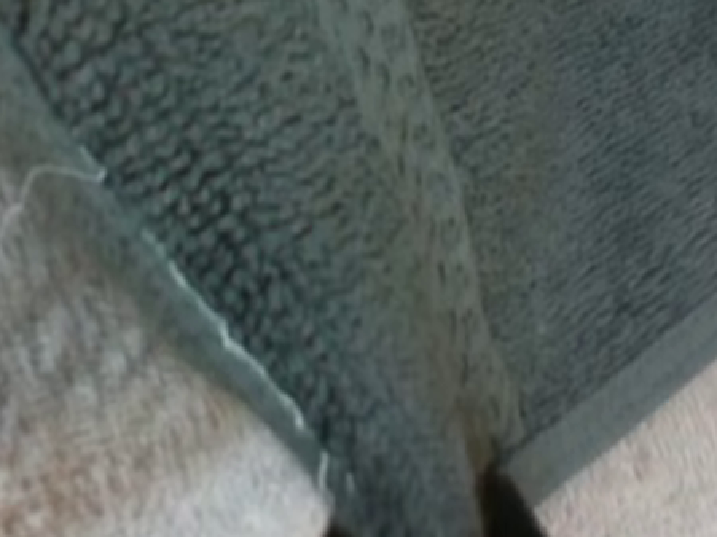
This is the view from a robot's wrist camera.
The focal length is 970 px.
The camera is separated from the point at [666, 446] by 215 mm.
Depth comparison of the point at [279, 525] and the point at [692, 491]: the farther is the point at [692, 491].
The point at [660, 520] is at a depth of 219 mm.
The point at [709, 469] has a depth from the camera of 225 mm.
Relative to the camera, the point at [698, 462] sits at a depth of 222 mm.
